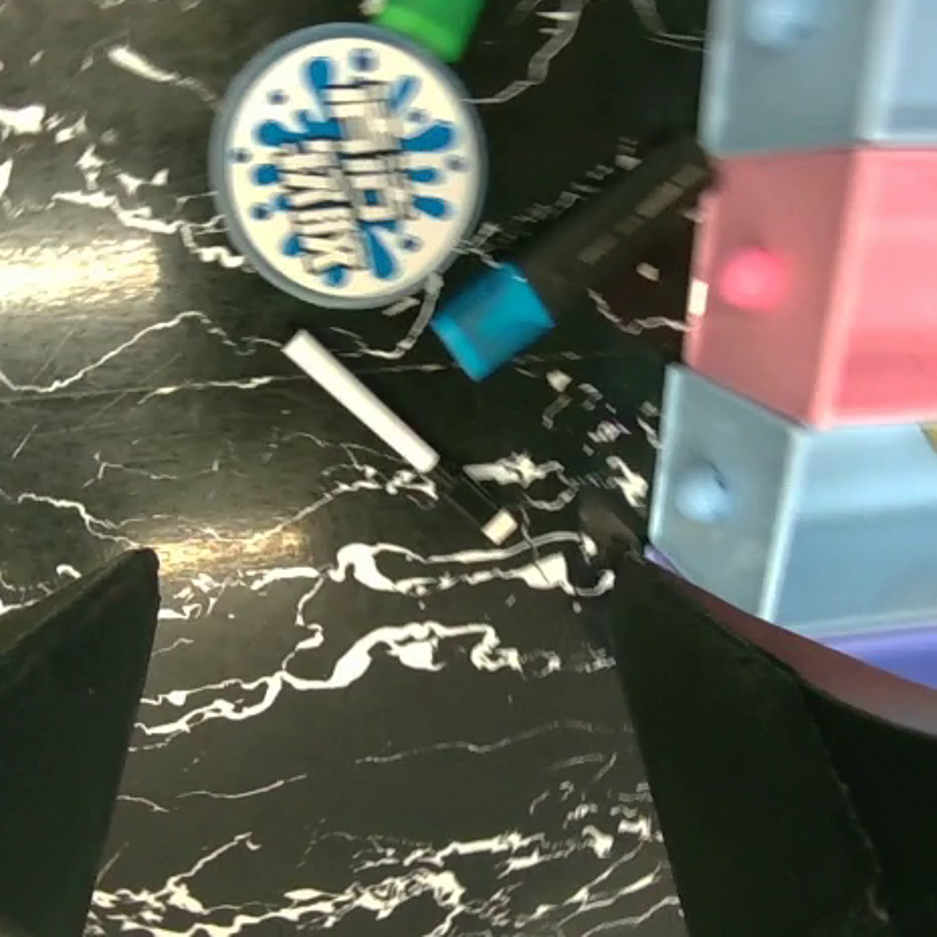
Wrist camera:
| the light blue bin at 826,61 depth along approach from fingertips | 0.129 meters |
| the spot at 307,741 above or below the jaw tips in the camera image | below |
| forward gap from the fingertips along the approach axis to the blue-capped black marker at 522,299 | 0.127 meters |
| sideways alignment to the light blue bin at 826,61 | right: 0.116 meters |
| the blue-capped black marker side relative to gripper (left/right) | right |
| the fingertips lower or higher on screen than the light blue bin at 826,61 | lower |
